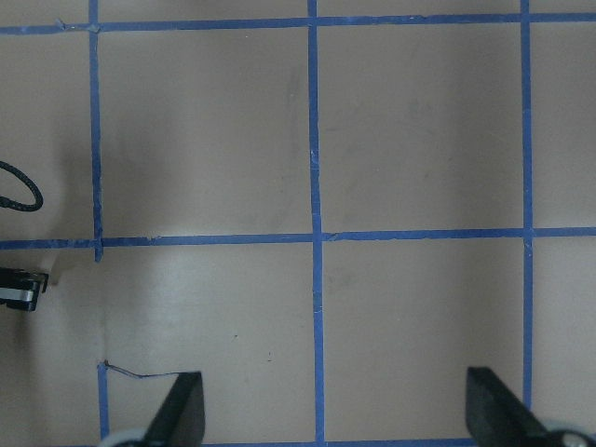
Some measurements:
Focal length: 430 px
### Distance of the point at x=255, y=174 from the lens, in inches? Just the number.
19.0

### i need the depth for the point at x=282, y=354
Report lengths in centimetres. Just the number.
49.1

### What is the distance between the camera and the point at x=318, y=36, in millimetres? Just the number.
478

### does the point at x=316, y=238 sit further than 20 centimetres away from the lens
yep

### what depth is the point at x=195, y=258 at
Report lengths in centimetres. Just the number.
48.6

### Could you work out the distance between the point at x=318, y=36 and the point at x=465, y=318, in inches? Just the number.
14.1

